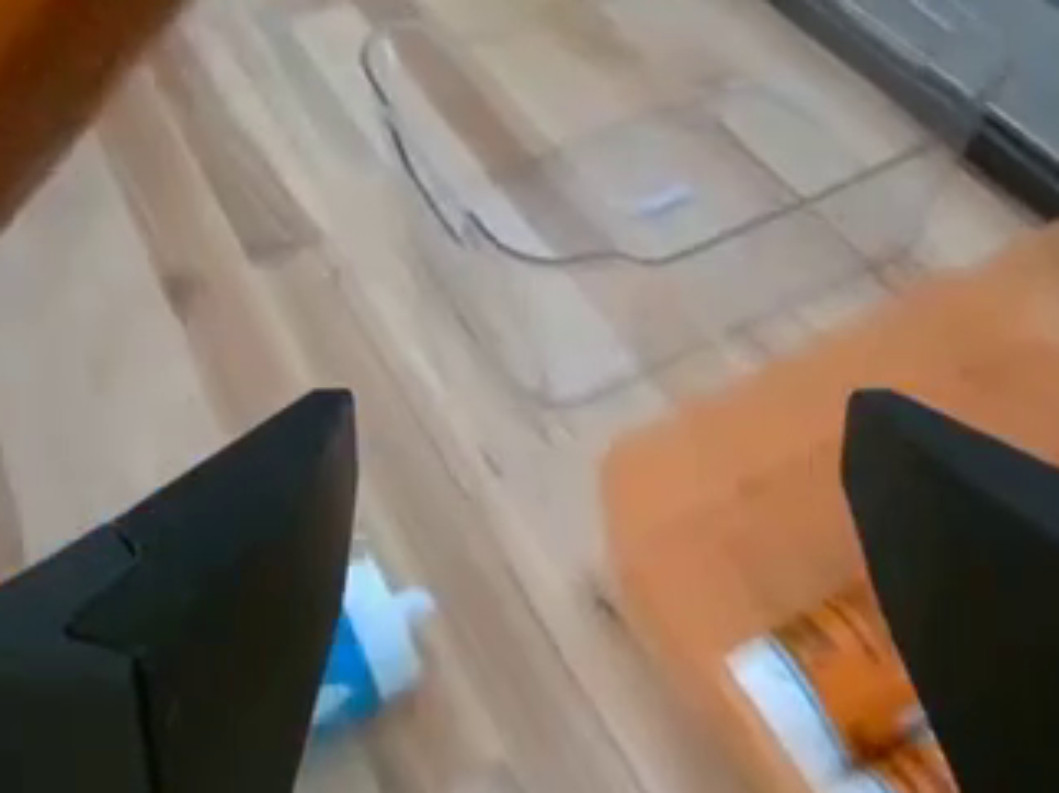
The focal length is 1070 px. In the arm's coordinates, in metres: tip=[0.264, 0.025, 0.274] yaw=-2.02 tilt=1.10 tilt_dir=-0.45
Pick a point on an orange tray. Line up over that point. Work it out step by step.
Orange tray: pixel (971, 353)
Spot straight below the gripper: below the image
Error right in the image ≈ 0.194 m
Error up in the image ≈ 0.217 m
Image right, in the arm's axes = (cos(yaw), sin(yaw)) = (cos(-2.02), sin(-2.02)) = (-0.434, -0.901)
Image up, in the arm's axes = (-sin(yaw), cos(yaw)) = (0.901, -0.434)
Move = error right × image right + error up × image up = 0.194 × (-0.434, -0.901) + 0.217 × (0.901, -0.434) = (0.111, -0.269) m
Goal = tip + move = (0.264, 0.025) + (0.111, -0.269) = (0.375, -0.244) m
Length of the move = √(0.111² + (-0.269)²) = 0.291 m
Lined up already (within 0.02 m)? 0.291 ≥ 0.02, so no
